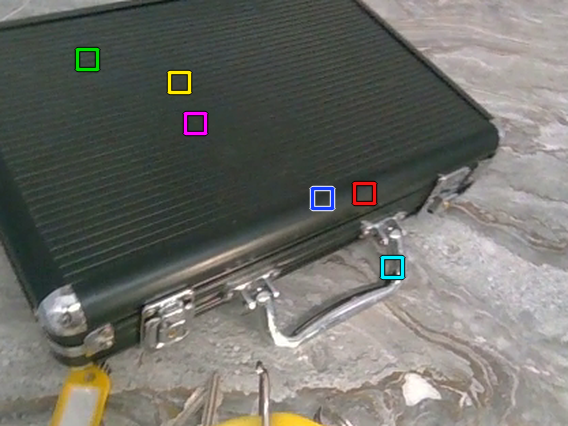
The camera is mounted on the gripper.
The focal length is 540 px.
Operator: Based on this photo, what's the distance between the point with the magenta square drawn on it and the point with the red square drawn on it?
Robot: approx. 0.099 meters
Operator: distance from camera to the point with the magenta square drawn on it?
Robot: approx. 0.293 meters
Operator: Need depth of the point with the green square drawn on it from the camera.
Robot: approx. 0.307 meters
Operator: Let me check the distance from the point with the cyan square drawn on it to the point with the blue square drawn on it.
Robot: approx. 0.077 meters
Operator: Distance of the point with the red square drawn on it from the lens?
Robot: approx. 0.291 meters
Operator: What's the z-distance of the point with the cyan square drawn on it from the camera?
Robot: approx. 0.326 meters
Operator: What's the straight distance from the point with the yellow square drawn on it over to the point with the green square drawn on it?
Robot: approx. 0.054 meters
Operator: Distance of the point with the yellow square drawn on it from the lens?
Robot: approx. 0.311 meters
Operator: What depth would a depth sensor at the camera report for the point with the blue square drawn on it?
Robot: approx. 0.279 meters
